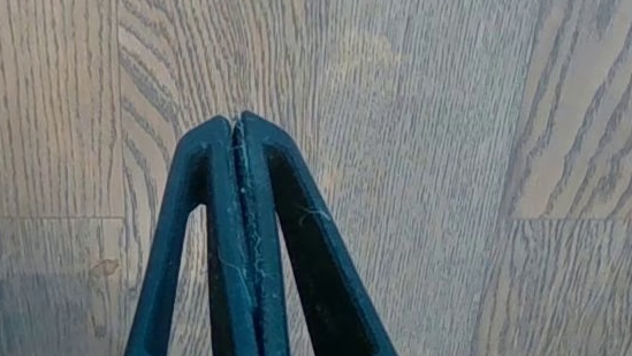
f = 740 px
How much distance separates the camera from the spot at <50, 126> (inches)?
17.7 inches or so.
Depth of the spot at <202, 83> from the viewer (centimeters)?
Depth: 45.2 centimeters.
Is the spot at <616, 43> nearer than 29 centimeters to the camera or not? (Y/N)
N
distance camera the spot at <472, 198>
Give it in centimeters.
It's roughly 50.9 centimeters from the lens.
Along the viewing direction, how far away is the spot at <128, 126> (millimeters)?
About 456 millimeters from the camera.
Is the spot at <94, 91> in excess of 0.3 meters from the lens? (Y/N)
Y
